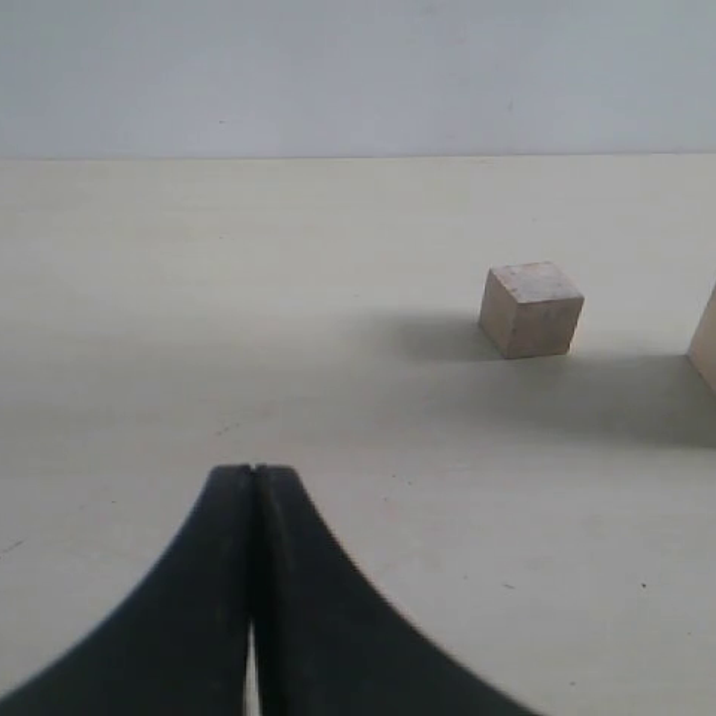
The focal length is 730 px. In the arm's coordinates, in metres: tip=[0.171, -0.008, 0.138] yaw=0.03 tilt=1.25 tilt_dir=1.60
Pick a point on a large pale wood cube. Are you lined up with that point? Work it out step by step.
Large pale wood cube: at (710, 349)
Spot straight below the gripper: below the image
Offset right in the image ≈ 0.248 m
Offset up in the image ≈ 0.237 m
Image right, in the arm's axes = (cos(yaw), sin(yaw)) = (cos(0.03), sin(0.03)) = (1.000, 0.030)
Image up, in the arm's axes = (-sin(yaw), cos(yaw)) = (-0.030, 1.000)
Move = offset right × image right + offset up × image up = 0.248 × (1.000, 0.030) + 0.237 × (-0.030, 1.000) = (0.241, 0.244) m
Goal = tip + move = (0.171, -0.008) + (0.241, 0.244) = (0.412, 0.236) m
Distance to move = √(0.241² + 0.244²) = 0.343 m
Lined up (within 0.02 m)? 0.343 ≥ 0.02, so no
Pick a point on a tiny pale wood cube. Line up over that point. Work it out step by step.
Tiny pale wood cube: at (531, 305)
Spot straight below the gripper: below the image
Offset right in the image ≈ 0.151 m
Offset up in the image ≈ 0.252 m
Image right, in the arm's axes = (cos(yaw), sin(yaw)) = (cos(0.03), sin(0.03)) = (1.000, 0.030)
Image up, in the arm's axes = (-sin(yaw), cos(yaw)) = (-0.030, 1.000)
Move = offset right × image right + offset up × image up = 0.151 × (1.000, 0.030) + 0.252 × (-0.030, 1.000) = (0.143, 0.257) m
Goal = tip + move = (0.171, -0.008) + (0.143, 0.257) = (0.314, 0.249) m
Distance to move = √(0.143² + 0.257²) = 0.294 m
Lined up before the move (within 0.02 m)? 0.294 ≥ 0.02, so no
